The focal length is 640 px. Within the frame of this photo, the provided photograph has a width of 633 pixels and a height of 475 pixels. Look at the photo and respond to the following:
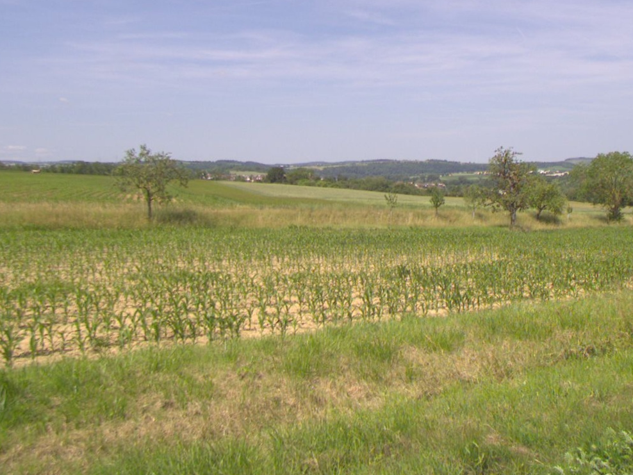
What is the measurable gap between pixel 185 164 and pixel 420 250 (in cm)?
1994

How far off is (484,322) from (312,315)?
303cm

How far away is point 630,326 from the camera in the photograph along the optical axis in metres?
7.86

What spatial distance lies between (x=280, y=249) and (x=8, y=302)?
11.9 meters

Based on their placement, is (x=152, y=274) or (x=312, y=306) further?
(x=152, y=274)

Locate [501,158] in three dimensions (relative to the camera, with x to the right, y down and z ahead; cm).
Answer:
(1461, -601, 4907)

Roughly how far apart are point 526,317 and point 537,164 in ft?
143

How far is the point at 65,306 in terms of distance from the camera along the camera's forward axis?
32.3 feet

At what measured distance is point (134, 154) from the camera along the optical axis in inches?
1558

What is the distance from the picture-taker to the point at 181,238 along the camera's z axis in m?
25.1

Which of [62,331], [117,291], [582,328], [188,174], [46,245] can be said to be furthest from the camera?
[188,174]

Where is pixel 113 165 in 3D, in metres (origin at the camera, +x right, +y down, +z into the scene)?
(-11.62, -3.98, 37.30)

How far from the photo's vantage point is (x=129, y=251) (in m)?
19.2

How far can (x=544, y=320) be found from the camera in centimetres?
972

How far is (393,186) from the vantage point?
58.9 meters

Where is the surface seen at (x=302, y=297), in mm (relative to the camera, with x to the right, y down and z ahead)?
(-264, 1128, 12536)

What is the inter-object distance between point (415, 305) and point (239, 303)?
3.18 metres

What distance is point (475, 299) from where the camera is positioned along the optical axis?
12075mm

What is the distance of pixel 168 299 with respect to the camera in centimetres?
1226

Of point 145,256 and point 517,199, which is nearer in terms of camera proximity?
point 145,256

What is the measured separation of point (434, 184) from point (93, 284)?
181 ft

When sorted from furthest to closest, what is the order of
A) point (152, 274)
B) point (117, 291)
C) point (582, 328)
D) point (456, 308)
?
point (152, 274), point (456, 308), point (117, 291), point (582, 328)

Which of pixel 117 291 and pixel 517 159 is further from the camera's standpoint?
pixel 517 159
